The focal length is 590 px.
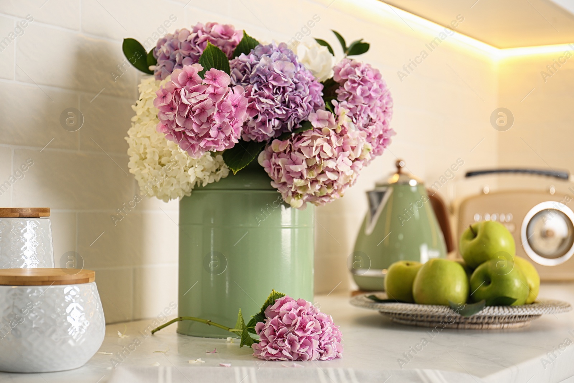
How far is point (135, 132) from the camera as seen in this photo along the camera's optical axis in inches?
30.2

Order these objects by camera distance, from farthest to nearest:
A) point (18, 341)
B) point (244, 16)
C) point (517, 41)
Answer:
point (517, 41) → point (244, 16) → point (18, 341)

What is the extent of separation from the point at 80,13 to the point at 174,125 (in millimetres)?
334

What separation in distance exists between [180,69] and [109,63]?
31 cm

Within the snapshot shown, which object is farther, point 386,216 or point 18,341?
point 386,216

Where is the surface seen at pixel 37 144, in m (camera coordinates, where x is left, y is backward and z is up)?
(0.35, -0.81, 0.07)

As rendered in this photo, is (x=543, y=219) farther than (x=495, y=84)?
No

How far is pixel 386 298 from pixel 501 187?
1.20 metres

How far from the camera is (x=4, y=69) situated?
0.78 m

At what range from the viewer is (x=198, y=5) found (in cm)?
105

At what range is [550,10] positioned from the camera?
1521 mm

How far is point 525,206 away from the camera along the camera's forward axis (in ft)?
5.12

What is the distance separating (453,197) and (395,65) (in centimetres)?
51

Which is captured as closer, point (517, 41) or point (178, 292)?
point (178, 292)

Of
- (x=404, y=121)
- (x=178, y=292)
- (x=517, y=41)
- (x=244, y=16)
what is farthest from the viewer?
(x=517, y=41)

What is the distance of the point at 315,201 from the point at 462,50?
1.23 m

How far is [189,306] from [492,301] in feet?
1.44

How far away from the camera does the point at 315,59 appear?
0.77 metres

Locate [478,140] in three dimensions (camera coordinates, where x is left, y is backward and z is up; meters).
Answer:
(-0.62, -1.91, 0.17)

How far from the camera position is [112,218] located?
91 cm

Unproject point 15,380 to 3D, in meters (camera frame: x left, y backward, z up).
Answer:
(0.25, -0.54, -0.17)

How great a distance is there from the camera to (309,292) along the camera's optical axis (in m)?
0.82

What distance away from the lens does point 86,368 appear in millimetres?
599
